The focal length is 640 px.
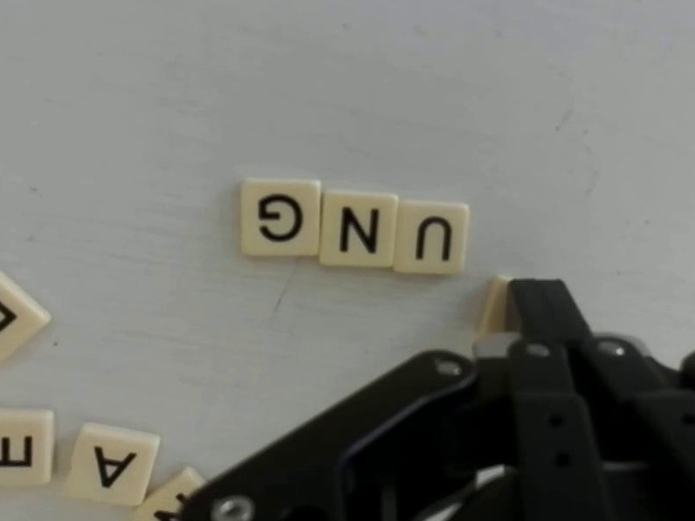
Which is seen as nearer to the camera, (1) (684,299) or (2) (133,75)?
(2) (133,75)

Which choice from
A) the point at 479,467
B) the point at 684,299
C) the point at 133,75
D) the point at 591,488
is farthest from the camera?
the point at 684,299

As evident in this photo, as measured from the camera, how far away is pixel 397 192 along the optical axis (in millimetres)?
164

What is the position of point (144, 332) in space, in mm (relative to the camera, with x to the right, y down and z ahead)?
(-50, 18, 166)

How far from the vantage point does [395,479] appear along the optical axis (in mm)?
109

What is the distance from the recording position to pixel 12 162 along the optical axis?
6.08 inches

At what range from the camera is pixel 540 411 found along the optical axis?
0.098 meters

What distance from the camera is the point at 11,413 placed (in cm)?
16.5

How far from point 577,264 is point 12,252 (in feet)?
0.465

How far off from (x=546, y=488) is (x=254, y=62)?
4.55 inches

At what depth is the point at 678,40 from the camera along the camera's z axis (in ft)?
0.528

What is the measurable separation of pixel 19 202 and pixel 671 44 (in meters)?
0.167

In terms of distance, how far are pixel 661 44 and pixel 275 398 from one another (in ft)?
0.457

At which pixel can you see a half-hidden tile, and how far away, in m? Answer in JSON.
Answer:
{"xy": [495, 308], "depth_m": 0.173}

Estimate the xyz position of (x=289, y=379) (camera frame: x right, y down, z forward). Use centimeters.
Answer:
(-1.5, 3.1, 17.3)

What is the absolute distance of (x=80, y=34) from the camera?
14.9cm

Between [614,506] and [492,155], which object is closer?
[614,506]

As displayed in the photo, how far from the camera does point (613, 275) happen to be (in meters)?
0.175
